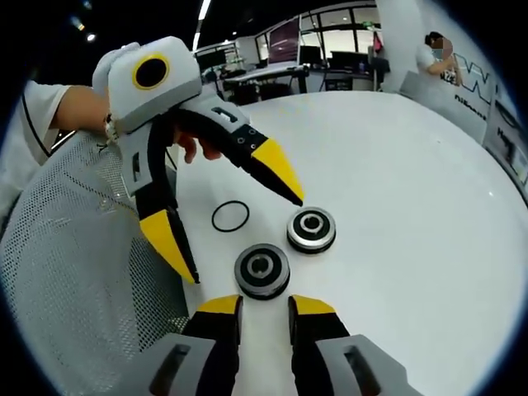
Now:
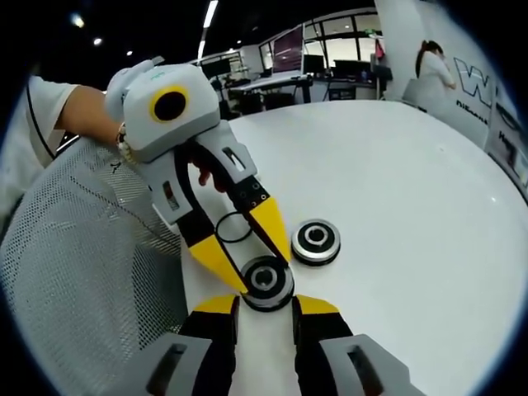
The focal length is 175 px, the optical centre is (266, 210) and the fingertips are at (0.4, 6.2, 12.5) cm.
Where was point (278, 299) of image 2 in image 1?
[273, 287]
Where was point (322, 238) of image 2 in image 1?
[317, 226]
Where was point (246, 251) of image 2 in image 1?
[242, 239]
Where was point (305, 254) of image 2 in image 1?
[301, 242]
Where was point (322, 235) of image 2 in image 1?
[317, 223]
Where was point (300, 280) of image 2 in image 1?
[296, 268]
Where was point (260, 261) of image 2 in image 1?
[256, 249]
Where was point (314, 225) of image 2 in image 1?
[310, 213]
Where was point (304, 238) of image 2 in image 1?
[299, 225]
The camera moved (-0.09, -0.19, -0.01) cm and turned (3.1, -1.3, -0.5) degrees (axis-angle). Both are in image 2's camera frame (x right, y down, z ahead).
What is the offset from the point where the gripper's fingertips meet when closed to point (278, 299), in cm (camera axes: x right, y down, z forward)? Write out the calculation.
Match in image 1: (273, 287)
Lens distortion: small
Corrected for the turn = (273, 287) rotated by (-3.1, 1.3, 0.5) degrees = (276, 299)
Parallax in x = 276 − 278 = -2 px, too small to triangulate
Estimated depth ≈ 11.0 cm
Right of the camera ≈ 0.8 cm
Down from the camera ≈ 6.2 cm
Offset = (right, down, depth) − fingertips = (0.8, 6.2, 11.0) − (0.4, 6.2, 12.5) = (0.4, 0.0, -1.5) cm
Would closing now pinch that exact spot? yes
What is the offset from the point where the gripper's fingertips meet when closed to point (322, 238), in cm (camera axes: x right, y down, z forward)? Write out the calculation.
Match in image 1: (317, 226)
Lens distortion: small
Corrected for the turn = (317, 226) rotated by (-3.1, 1.3, 0.5) degrees = (322, 236)
Parallax in y = 236 − 238 = -2 px, too small to triangulate
Estimated depth ≈ 13.7 cm
Right of the camera ≈ 4.6 cm
Down from the camera ≈ 2.3 cm
Offset = (right, down, depth) − fingertips = (4.6, 2.3, 13.7) − (0.4, 6.2, 12.5) = (4.2, -3.9, 1.2) cm
Would closing now pinch that exact spot? no
